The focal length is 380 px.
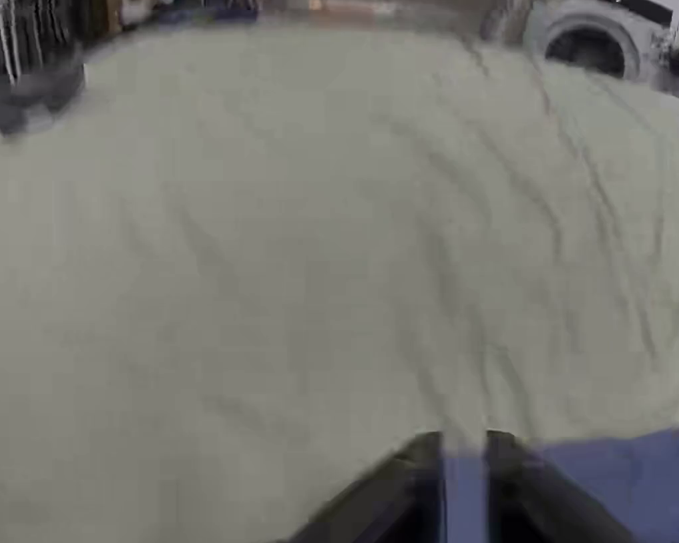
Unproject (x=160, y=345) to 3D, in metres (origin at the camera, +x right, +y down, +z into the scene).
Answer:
(-0.116, 0.046, 0.229)

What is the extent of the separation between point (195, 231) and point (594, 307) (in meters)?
0.32

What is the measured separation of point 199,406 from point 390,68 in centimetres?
54.5

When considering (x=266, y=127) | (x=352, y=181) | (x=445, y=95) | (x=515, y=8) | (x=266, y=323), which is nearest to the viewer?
(x=266, y=323)

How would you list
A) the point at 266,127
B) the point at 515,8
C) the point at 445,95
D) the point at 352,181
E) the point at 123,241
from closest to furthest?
the point at 123,241 < the point at 352,181 < the point at 266,127 < the point at 445,95 < the point at 515,8

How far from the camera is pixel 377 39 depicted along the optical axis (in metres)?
0.68

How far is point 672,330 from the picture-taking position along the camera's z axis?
22.1 cm

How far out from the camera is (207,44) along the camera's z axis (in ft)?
2.09

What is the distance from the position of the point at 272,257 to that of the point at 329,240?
4.5cm

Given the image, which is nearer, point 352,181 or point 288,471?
point 288,471

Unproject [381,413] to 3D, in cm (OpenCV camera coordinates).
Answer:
(2.0, 7.8, 20.0)

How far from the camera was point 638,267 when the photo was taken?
0.27 metres

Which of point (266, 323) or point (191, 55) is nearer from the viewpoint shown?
point (266, 323)

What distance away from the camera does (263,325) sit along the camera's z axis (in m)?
0.24

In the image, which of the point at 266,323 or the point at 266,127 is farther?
the point at 266,127

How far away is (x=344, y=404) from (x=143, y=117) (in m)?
0.43

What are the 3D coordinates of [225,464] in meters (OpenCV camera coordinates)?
(-0.066, 0.099, 0.183)

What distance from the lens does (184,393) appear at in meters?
0.21

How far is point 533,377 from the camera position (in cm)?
20.9

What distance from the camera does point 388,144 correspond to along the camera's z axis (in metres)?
0.38

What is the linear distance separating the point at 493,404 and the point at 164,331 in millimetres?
209

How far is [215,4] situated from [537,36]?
3.742 feet

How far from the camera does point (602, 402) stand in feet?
0.63
